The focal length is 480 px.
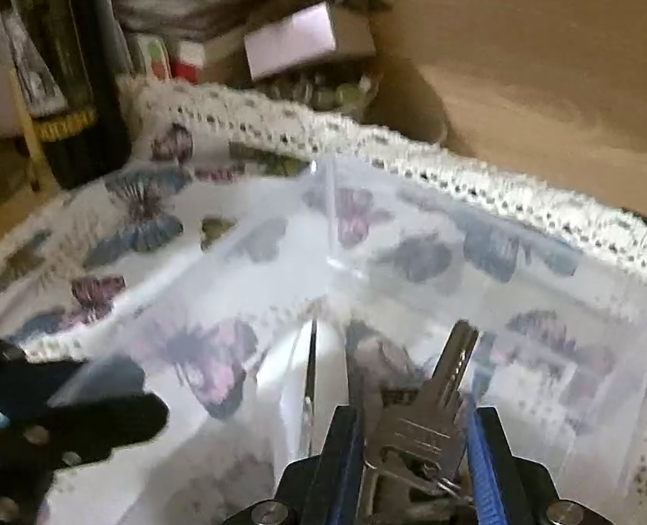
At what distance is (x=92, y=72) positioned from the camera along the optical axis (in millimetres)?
310

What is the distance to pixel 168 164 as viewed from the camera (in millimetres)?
343

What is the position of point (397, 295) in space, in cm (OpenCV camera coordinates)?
(3.9, 1.7, 25.0)

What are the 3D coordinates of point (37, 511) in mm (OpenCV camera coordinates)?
(-76, 59, 94)

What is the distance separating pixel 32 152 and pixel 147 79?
0.149 metres

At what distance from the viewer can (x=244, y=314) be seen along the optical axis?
245 millimetres

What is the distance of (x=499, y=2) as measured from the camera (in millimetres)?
287

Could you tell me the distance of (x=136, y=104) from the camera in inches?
13.94

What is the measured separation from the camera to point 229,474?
7.27 inches

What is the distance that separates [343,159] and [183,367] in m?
0.123

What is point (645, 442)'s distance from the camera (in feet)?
0.586

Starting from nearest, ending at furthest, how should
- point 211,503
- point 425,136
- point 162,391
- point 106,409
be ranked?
point 106,409, point 211,503, point 162,391, point 425,136

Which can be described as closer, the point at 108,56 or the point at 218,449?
the point at 218,449

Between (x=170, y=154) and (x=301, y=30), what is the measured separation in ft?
0.429

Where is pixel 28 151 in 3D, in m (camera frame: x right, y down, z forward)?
(-0.290, -0.111, 0.396)

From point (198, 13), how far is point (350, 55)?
0.114 m

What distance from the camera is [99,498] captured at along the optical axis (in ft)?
0.579

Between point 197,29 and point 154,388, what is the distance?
23.6cm

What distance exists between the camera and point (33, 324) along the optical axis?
244 millimetres

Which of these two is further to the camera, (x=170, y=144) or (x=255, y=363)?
(x=170, y=144)

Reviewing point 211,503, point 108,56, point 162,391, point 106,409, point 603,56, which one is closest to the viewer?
point 106,409

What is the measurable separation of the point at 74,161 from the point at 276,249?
0.194 meters

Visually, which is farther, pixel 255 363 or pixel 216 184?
pixel 216 184
